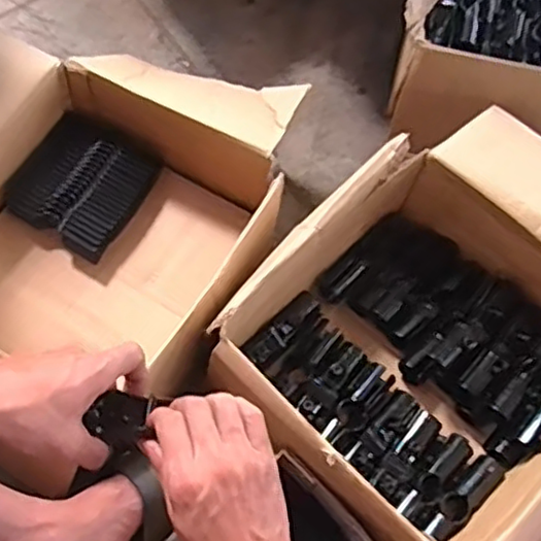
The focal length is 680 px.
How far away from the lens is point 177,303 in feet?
2.46

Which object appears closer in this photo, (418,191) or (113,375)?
(113,375)

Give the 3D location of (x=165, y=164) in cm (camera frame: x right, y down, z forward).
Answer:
(-12.6, -12.4, 79.8)

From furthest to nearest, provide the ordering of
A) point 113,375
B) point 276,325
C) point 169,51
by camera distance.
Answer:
point 169,51
point 276,325
point 113,375

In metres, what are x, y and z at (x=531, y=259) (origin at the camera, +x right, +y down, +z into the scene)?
(0.266, -0.010, 0.759)

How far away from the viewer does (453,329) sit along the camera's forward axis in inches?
29.39

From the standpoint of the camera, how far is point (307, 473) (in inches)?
24.57

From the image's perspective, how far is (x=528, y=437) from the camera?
691 millimetres

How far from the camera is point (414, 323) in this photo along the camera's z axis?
0.77 metres

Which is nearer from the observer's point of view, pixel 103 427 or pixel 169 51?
pixel 103 427

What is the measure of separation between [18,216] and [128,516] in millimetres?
363

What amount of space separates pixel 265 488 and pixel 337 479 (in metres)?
0.17

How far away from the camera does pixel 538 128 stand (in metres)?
0.84

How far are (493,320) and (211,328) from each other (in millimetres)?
301

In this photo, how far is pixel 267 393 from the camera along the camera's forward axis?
2.014 ft

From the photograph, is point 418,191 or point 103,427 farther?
point 418,191

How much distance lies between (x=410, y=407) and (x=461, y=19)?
46.3cm

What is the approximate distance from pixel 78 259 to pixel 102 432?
1.022 ft

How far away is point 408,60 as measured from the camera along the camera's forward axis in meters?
0.84

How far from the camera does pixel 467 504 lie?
2.254ft

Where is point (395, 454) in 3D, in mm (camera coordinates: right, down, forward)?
(122, 188, 707)

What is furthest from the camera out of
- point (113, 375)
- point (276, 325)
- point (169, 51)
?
point (169, 51)

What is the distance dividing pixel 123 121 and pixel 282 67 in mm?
263
